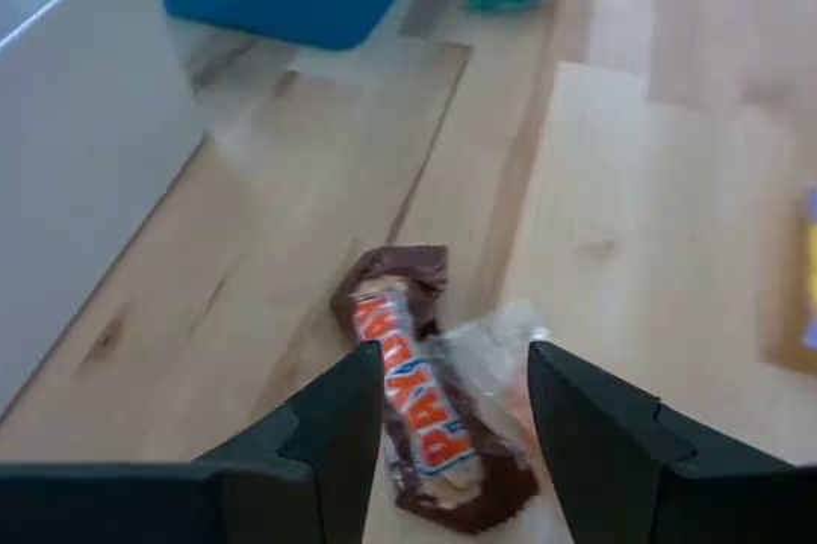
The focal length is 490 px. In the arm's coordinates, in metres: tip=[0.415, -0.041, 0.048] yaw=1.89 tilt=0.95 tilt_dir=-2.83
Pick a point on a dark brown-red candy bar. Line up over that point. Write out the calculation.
Dark brown-red candy bar: at (471, 505)
Going straight down, the gripper lands at: (450, 400)
Gap right in the picture ≈ 0.005 m
Gap up in the picture ≈ -0.024 m
Picture right, in the arm's axes = (cos(yaw), sin(yaw)) = (cos(1.89), sin(1.89)) = (-0.314, 0.949)
Picture up, in the arm's axes = (-sin(yaw), cos(yaw)) = (-0.949, -0.314)
Move = gap right × picture right + gap up × picture up = 0.005 × (-0.314, 0.949) + (-0.024) × (-0.949, -0.314) = (0.021, 0.012) m
Goal = tip + move = (0.415, -0.041) + (0.021, 0.012) = (0.436, -0.029) m
Distance to move = √(0.021² + 0.012²) = 0.024 m
Lined up before the move (within 0.02 m)? 0.024 ≥ 0.02, so no
